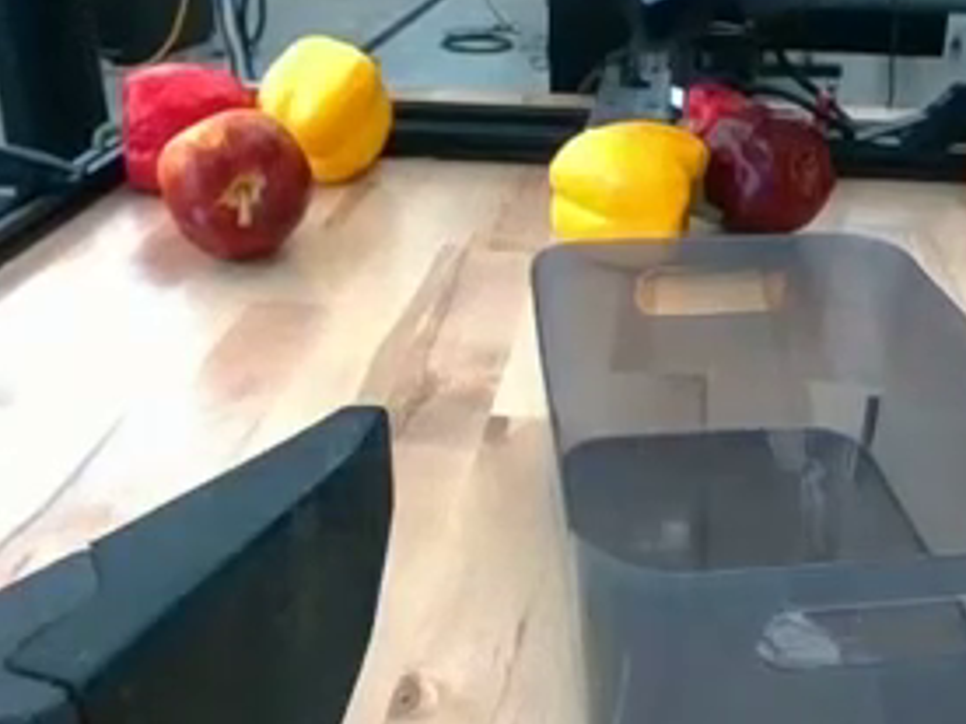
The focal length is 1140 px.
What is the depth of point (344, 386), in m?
0.48
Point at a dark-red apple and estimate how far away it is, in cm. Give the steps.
Location: (764, 166)
Edge pixels: (707, 169), (829, 162)
Size in the image = √((829 − 707)² + (169 − 162)²) = 122 px
Physical size ≈ 6.8 cm
Depth = focal length × physical size ÷ size in the image = 1140 × 6.8 ÷ 122 = 63.5 cm
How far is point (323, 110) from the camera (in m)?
0.69
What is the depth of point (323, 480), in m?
0.09
